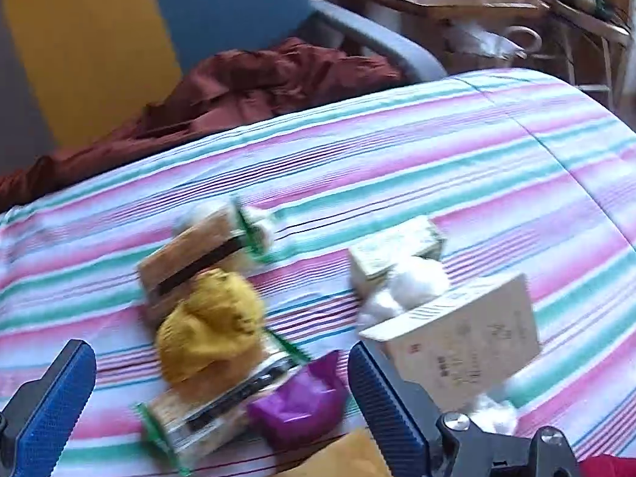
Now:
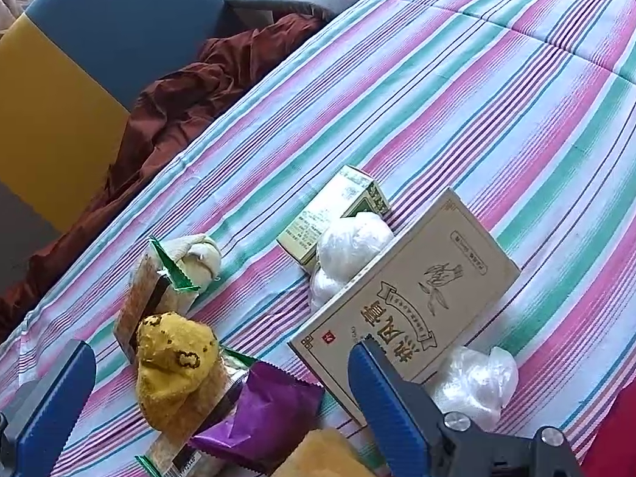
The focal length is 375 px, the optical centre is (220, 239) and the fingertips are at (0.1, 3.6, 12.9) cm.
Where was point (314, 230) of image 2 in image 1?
[386, 255]
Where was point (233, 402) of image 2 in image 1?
[271, 380]
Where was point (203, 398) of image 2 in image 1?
[234, 367]
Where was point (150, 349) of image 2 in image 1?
[210, 302]
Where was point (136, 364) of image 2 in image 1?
[164, 308]
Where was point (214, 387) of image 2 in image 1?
[248, 360]
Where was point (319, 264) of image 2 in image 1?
[385, 285]
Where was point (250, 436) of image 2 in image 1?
[309, 415]
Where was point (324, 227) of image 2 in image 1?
[395, 257]
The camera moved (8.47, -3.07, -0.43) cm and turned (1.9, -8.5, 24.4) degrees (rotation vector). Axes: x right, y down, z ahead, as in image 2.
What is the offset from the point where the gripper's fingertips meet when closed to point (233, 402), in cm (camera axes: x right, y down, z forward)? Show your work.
Match in image 1: (271, 380)
Lens distortion: small
Without the rotation = (271, 380) rotated by (-1.9, 8.5, -24.4) degrees = (389, 353)
Shift in x = 389 - 233 = 156 px
Pixels from centre = 389 - 220 = 169 px
Depth = (focal length × move right - pixels from centre × move ahead) / shift = (375 × 8.47 - 169 × (-0.43)) / 156 = (3176.25 - (-72.67)) / 156 = 3248.92 / 156 = 20.8 cm
Right of the camera ≈ 0.8 cm
Down from the camera ≈ 9.7 cm
Offset = (right, down, depth) - fingertips = (0.8, 9.7, 20.8) - (0.1, 3.6, 12.9) = (0.7, 6.1, 7.9) cm
Would the fingertips close on that exact spot? no
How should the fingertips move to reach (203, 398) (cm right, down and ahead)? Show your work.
Match in image 1: (234, 367)
Lens distortion: small
Without the rotation = (234, 367) rotated by (-1.9, 8.5, -24.4) degrees = (346, 354)
Shift in x = 346 - 203 = 143 px
Pixels from centre = 346 - 220 = 126 px
Depth = (focal length × move right - pixels from centre × move ahead) / shift = (375 × 8.47 - 126 × (-0.43)) / 143 = (3176.25 - (-54.18)) / 143 = 3230.43 / 143 = 22.6 cm
Right of the camera ≈ -1.1 cm
Down from the camera ≈ 10.2 cm
Offset = (right, down, depth) - fingertips = (-1.1, 10.2, 22.6) - (0.1, 3.6, 12.9) = (-1.2, 6.6, 9.7) cm
Would the fingertips close on that exact spot? no
